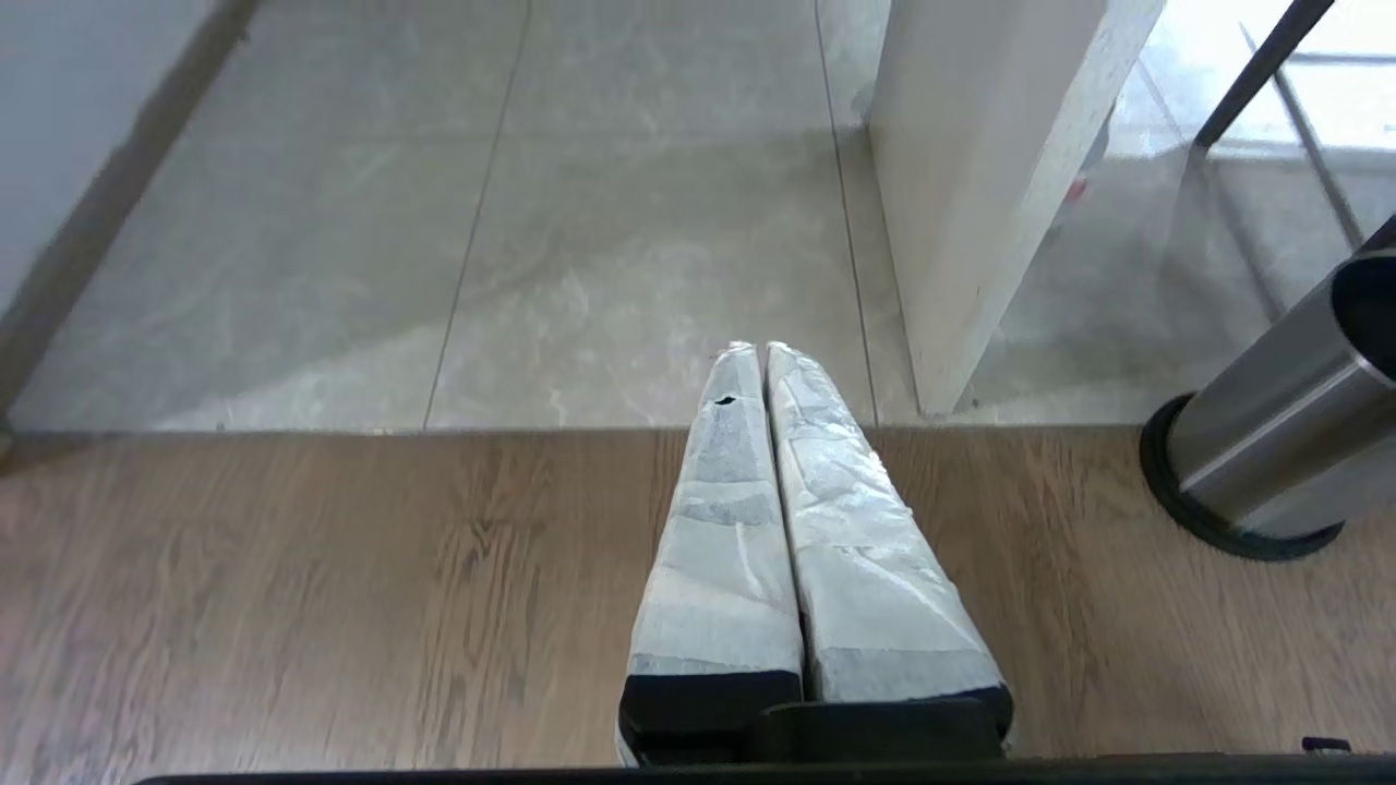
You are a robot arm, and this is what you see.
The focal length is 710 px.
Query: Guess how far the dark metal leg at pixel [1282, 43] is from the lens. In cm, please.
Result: 105.6cm
